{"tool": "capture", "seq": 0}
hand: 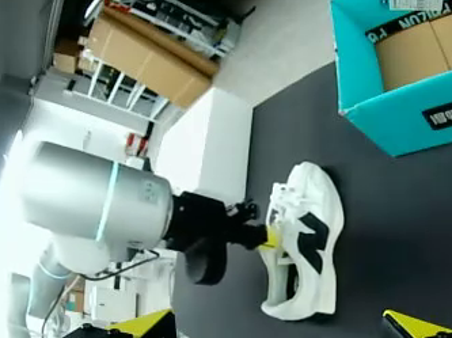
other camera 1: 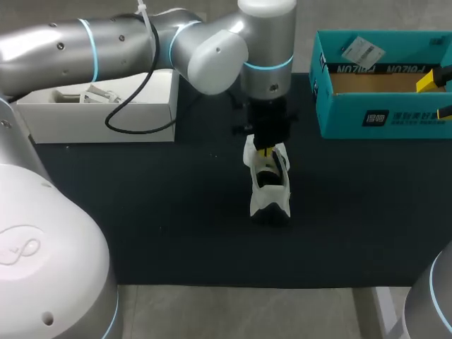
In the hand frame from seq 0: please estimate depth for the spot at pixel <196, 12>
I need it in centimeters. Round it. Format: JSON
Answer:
{"estimate_cm": 335}
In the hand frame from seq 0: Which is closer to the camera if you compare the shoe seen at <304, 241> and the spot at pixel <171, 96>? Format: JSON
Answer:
{"estimate": "shoe seen at <304, 241>"}
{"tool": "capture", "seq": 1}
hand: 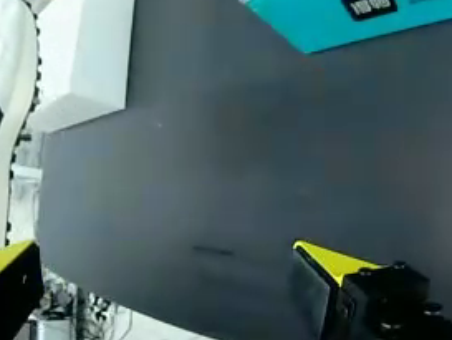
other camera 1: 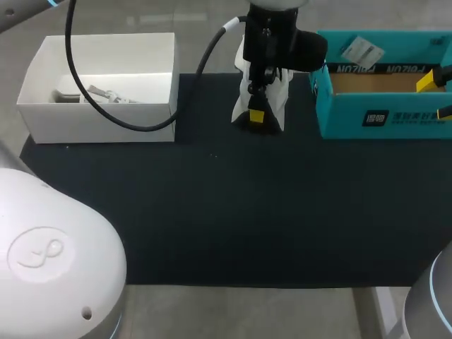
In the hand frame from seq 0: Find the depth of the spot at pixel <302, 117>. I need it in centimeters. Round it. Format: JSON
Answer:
{"estimate_cm": 66}
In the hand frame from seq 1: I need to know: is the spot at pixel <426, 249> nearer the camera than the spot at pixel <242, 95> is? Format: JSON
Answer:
{"estimate": true}
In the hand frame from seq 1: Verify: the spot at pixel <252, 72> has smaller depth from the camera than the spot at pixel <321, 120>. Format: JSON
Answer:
{"estimate": false}
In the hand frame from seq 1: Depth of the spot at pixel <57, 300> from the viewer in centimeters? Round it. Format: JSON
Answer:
{"estimate_cm": 201}
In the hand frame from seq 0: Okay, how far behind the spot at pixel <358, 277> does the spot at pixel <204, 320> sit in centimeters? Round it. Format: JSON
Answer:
{"estimate_cm": 34}
